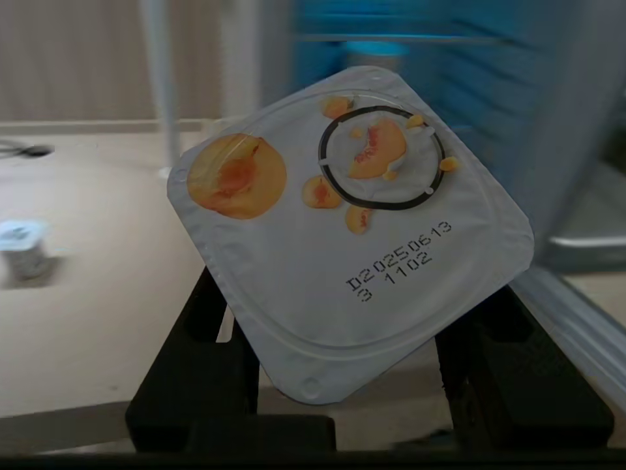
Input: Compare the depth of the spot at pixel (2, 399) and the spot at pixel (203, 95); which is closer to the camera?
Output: spot at pixel (2, 399)
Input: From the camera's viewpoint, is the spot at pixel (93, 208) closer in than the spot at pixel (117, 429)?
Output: Nope.
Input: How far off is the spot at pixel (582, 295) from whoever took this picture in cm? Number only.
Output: 53.7
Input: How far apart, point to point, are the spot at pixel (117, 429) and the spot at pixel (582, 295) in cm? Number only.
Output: 58.9
